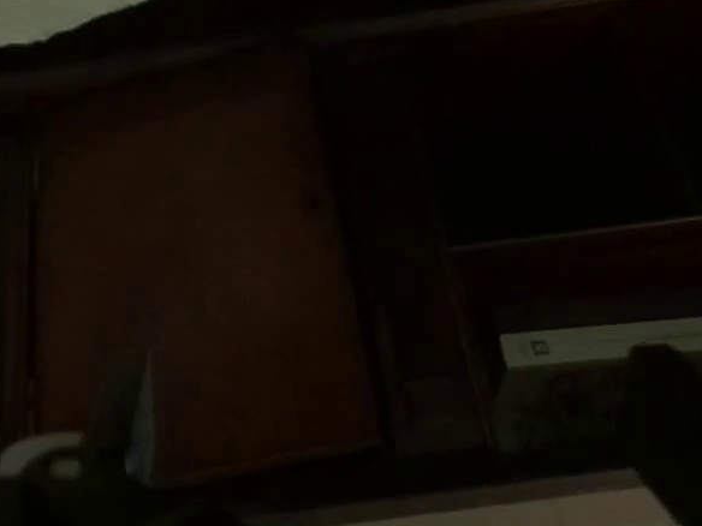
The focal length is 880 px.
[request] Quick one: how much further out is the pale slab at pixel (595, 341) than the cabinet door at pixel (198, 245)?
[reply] 9.7 cm
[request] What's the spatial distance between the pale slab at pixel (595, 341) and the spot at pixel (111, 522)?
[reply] 44.3 cm
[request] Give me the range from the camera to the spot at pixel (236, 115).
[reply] 45.2 cm
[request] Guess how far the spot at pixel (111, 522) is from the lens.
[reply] 9.7 cm
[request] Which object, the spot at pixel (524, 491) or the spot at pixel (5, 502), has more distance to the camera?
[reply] the spot at pixel (524, 491)
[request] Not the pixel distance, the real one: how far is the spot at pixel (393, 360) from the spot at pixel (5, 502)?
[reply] 29.3 cm
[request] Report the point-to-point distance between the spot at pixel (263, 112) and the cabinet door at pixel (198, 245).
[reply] 8.4 cm
